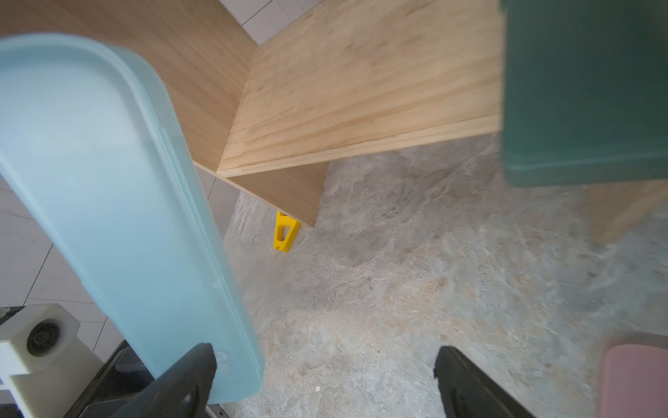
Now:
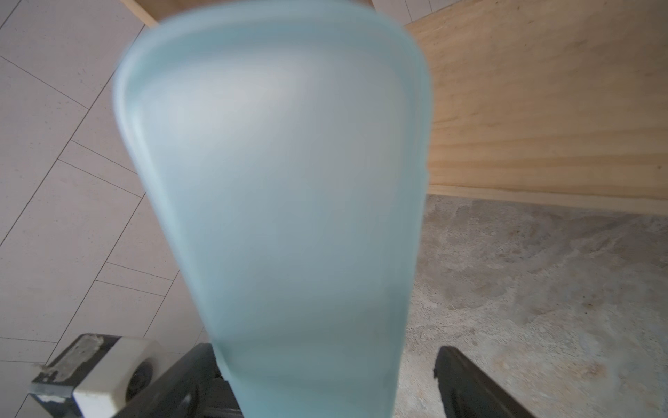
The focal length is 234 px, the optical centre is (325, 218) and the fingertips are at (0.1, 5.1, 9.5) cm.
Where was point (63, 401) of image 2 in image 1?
out of view
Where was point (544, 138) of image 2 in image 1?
[334, 113]
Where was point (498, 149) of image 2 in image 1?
[310, 125]
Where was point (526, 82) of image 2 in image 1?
[326, 76]
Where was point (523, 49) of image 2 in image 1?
[326, 52]
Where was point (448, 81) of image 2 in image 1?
[290, 80]
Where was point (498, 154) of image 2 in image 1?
[310, 129]
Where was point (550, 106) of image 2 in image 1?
[336, 90]
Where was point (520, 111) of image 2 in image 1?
[323, 97]
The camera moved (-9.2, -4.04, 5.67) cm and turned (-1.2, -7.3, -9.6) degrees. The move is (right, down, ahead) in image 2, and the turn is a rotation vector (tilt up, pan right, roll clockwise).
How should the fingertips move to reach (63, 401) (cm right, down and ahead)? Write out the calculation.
Match in image 1: out of view, so can't triangulate
Estimated depth ≈ 12.1 cm
Right of the camera ≈ -13.6 cm
Down from the camera ≈ 8.8 cm
From the fingertips = (right, down, depth) - fingertips = (-13.6, 8.8, 12.1) - (0.1, 5.1, 9.5) = (-13.7, 3.7, 2.6) cm
Between the fingers? no
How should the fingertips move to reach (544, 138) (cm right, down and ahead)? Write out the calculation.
Match in image 1: (334, 113)
Lens distortion: small
With the camera's turn undone = (334, 113) rotated by (1.2, 7.3, 9.6) degrees = (383, 111)
Parallax in x = 383 - 544 = -161 px
Pixels from centre = 383 - 325 = 58 px
Depth = (focal length · move right - pixels from centre · move ahead) / parallax = (234 · (-9.2) - 58 · 5.67) / (-161) = (-2152.8 - 328.86) / (-161) = -2481.66 / (-161) = 15.4 cm
Right of the camera ≈ 14.5 cm
Down from the camera ≈ -4.9 cm
From the fingertips = (right, down, depth) - fingertips = (14.5, -4.9, 15.4) - (0.1, 5.1, 9.5) = (14.4, -10.0, 5.9) cm
Between the fingers? no
